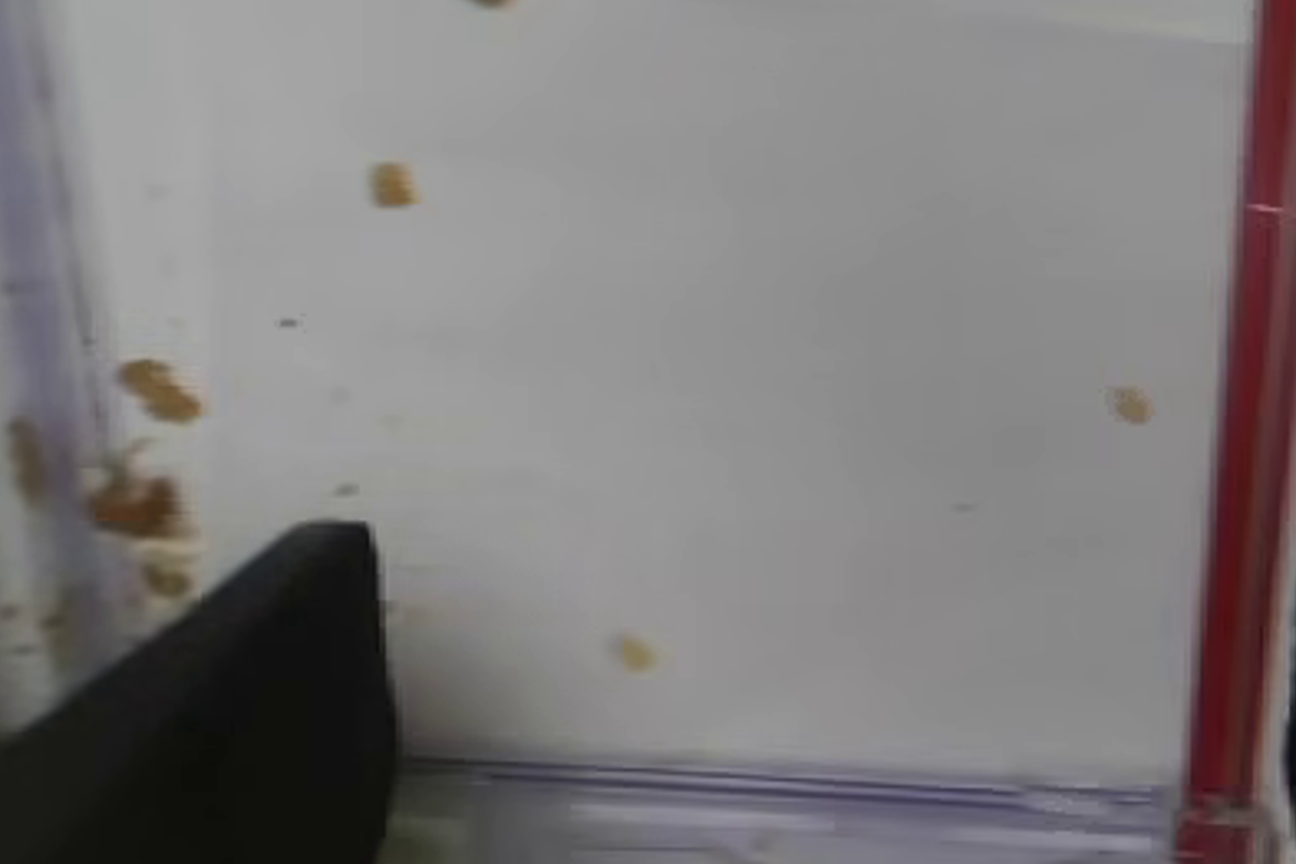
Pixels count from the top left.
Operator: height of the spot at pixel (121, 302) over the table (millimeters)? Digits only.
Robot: 0
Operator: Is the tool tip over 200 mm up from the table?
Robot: nope
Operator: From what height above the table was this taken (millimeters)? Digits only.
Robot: 199
